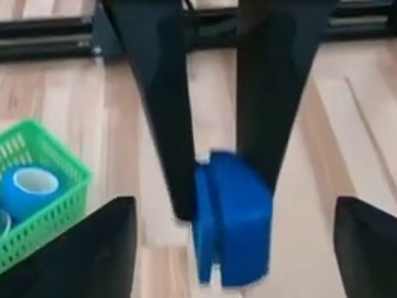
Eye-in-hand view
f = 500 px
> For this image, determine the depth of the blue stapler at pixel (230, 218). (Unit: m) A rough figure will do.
roughly 0.10 m
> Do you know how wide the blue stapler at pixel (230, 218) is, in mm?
roughly 16 mm
